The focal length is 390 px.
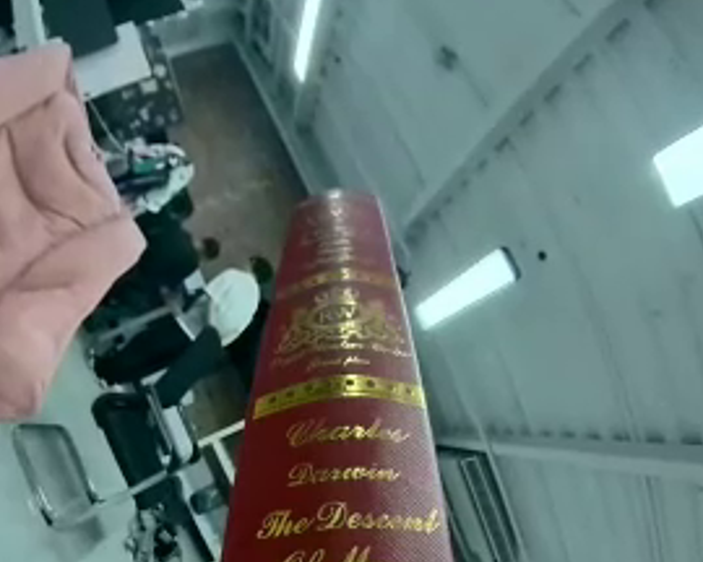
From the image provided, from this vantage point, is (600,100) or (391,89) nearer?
(600,100)

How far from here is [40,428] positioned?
1411 mm

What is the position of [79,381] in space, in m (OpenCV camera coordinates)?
(-1.720, 0.531, 2.136)

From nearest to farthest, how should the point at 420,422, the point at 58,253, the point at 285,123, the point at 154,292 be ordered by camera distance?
1. the point at 420,422
2. the point at 58,253
3. the point at 154,292
4. the point at 285,123

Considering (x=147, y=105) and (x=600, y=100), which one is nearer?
(x=147, y=105)

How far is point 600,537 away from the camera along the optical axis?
212.7 centimetres

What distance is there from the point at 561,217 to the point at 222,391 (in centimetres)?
280.2

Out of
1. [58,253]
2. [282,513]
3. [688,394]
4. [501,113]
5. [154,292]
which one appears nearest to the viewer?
[282,513]

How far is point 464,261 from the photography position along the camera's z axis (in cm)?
297.1

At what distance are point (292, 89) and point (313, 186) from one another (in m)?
1.148

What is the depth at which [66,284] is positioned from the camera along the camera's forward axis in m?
0.855

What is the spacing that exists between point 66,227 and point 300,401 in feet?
3.661

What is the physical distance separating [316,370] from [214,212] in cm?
417.8

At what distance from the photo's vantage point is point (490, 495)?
2.961m

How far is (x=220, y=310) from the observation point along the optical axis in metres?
2.603

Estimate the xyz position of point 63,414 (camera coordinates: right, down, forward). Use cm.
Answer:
(-153.1, 61.2, 171.4)

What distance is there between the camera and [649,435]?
1.761 m

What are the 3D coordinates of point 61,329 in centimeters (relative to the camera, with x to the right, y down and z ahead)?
(-65.2, 7.0, 77.5)

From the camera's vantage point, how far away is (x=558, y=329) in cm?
228.4

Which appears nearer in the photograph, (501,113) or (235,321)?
(501,113)

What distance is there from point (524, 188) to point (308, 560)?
2.496 m

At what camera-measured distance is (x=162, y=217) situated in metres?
2.705

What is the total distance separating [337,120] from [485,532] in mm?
4240
